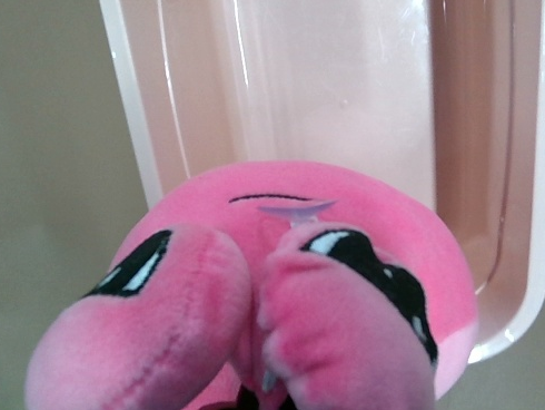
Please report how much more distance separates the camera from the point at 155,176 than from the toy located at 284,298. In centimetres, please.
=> approximately 16.3 cm
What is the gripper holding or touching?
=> A pink plush toy
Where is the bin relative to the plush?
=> The pale bin is behind the pink plush, which partly covers it from view.
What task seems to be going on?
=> The robot seems to be moving a plush toy into or out of a bin.
